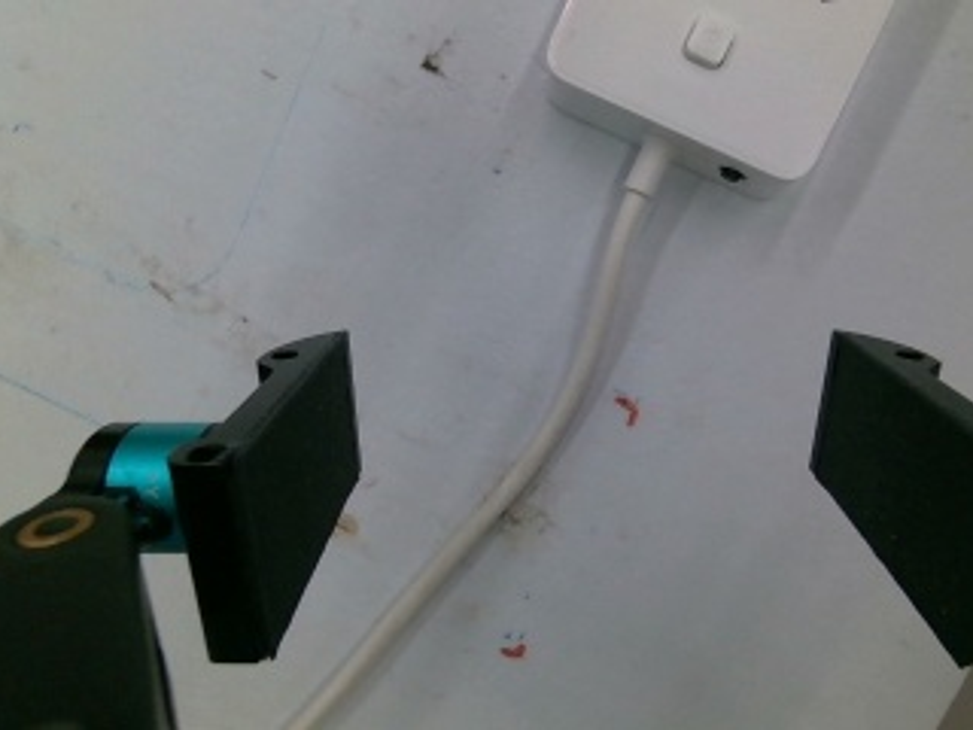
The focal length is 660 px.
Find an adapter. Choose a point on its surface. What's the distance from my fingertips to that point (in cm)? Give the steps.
Where the fingertips would meet: pixel (585, 408), depth ≈ 11.4 cm
Adapter: pixel (719, 74), depth ≈ 19.0 cm
Ahead = object depth − fingertip depth = 19.0 − 11.4 = 7.6 cm
Right of the fingertips ≈ 4.5 cm
Down from the fingertips ≈ -9.1 cm
Total distance = √(ahead² + right² + down²) = √(7.6² + 4.5² + (-9.1)²) = 12.7 cm
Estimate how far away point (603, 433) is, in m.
0.229
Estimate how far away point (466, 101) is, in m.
0.224
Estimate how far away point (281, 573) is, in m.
0.080
